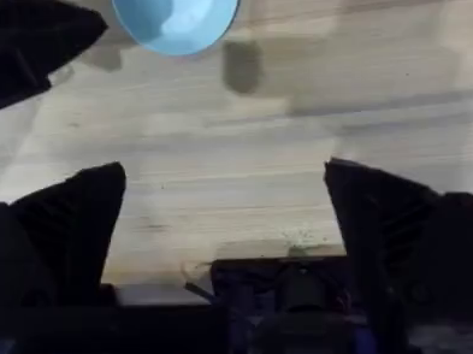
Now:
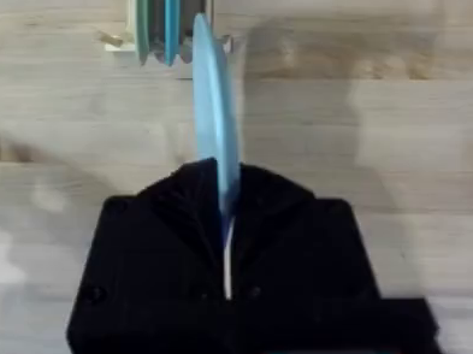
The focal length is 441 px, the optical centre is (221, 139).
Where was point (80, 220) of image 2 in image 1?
out of view
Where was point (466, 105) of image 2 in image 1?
out of view
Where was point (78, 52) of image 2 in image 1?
out of view
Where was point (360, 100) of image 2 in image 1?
out of view
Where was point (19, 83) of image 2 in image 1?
out of view
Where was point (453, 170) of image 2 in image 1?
out of view
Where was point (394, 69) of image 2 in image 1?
out of view
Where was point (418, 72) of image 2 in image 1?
out of view
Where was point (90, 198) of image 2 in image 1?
out of view
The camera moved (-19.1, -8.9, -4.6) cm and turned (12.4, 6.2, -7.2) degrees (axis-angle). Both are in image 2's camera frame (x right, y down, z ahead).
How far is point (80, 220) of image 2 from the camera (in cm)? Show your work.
Match in image 1: out of view, so can't triangulate
Estimated depth ≈ 47.8 cm
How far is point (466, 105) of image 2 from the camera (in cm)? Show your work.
Match in image 1: out of view, so can't triangulate
Estimated depth ≈ 43.3 cm
